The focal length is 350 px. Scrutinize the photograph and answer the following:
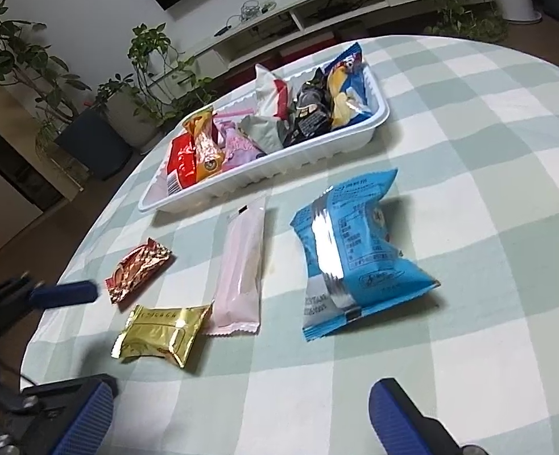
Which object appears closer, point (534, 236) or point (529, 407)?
point (529, 407)

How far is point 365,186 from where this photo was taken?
203mm

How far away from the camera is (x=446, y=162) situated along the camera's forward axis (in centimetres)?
23.9

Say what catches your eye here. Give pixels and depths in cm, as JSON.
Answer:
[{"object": "blue bag", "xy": [359, 256], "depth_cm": 17.3}, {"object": "green-and-white checked cloth", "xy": [495, 210], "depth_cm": 19.0}]

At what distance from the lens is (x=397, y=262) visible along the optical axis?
0.173 metres

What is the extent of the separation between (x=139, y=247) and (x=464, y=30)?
179.8 cm

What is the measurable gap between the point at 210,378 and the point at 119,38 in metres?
2.548

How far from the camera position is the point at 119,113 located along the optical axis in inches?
83.14

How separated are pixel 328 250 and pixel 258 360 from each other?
0.261 feet

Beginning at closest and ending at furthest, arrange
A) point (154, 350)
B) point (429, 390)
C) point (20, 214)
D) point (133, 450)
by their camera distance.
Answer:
point (429, 390)
point (133, 450)
point (154, 350)
point (20, 214)

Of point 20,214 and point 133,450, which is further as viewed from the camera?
point 20,214

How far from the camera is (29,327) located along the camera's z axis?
1.623 m

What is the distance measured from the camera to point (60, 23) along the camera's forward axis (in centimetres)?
187.3

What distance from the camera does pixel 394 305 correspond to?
184 mm

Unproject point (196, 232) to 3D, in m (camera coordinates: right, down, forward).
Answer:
(-0.079, 0.004, 0.329)

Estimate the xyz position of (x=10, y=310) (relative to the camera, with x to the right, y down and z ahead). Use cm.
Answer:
(-16.7, 4.5, 16.5)

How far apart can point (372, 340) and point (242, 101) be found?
0.387 m

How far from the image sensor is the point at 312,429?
6.08 inches
